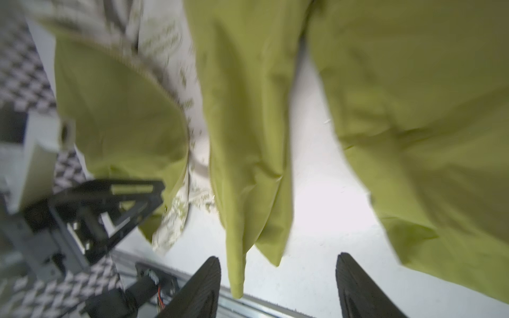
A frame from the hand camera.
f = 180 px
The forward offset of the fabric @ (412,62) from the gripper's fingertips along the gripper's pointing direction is 0.11 meters.
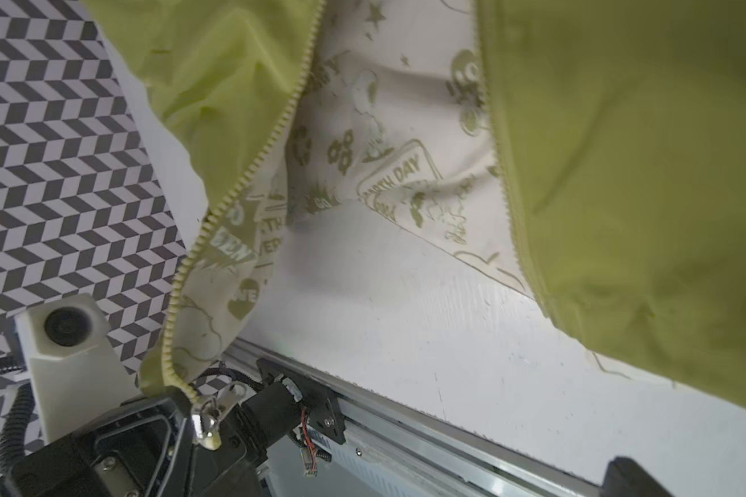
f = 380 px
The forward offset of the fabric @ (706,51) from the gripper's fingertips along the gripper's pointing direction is 0.07 meters.
